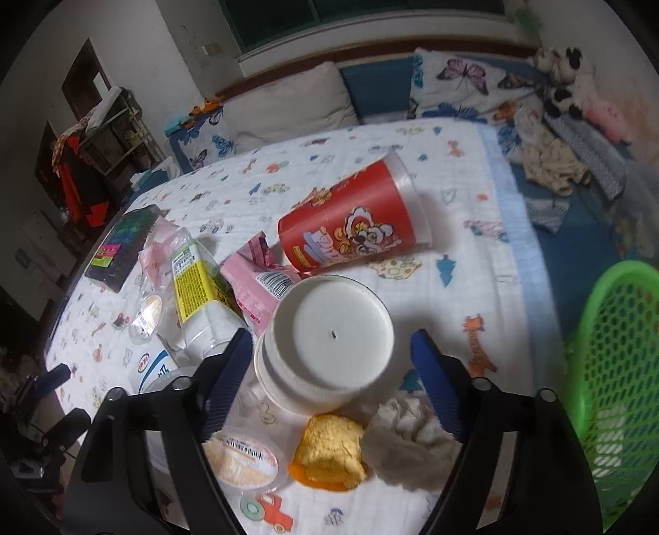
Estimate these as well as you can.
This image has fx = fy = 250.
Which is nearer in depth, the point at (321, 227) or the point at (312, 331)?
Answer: The point at (312, 331), it seems.
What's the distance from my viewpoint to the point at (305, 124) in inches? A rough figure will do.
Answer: Maybe 38 inches.
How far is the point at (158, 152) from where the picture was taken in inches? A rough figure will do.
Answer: Its depth is about 60 inches.
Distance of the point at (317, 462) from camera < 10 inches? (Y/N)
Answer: Y.
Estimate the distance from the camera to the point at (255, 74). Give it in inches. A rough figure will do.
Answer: Estimated at 54 inches.
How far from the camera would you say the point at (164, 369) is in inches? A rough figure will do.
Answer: Estimated at 7 inches.
